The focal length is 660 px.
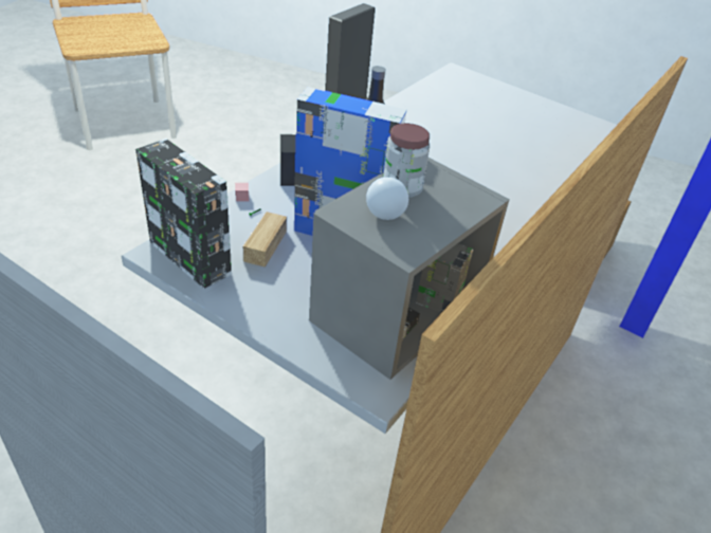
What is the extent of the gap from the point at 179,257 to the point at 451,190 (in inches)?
21.01

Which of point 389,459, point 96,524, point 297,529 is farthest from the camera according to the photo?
point 389,459

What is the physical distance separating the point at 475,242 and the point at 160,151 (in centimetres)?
59.8

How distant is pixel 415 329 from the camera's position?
3.969 ft

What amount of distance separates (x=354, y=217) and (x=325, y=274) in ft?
0.39

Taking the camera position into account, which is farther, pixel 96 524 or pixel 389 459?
pixel 389 459

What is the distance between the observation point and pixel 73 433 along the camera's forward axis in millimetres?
989

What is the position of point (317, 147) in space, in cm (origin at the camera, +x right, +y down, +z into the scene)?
(-7.1, -22.8, 127.2)

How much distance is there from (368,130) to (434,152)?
0.54m

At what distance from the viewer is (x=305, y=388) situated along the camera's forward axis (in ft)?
7.09

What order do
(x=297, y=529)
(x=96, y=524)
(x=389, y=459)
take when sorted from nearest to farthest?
(x=96, y=524) → (x=297, y=529) → (x=389, y=459)

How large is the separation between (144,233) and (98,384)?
196.6 cm

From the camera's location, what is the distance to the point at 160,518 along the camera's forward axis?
951mm

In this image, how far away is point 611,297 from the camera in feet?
8.59

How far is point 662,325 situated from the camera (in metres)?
2.52

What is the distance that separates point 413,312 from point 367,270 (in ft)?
0.66

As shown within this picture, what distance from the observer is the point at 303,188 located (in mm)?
1344

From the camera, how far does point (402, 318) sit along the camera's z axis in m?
1.04

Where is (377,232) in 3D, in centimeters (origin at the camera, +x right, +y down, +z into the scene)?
(3.5, -5.4, 104.3)

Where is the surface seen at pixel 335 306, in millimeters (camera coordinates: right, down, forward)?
(-33, 68, 1144)

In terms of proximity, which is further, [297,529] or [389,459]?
[389,459]

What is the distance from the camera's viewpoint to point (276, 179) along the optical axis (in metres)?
1.56
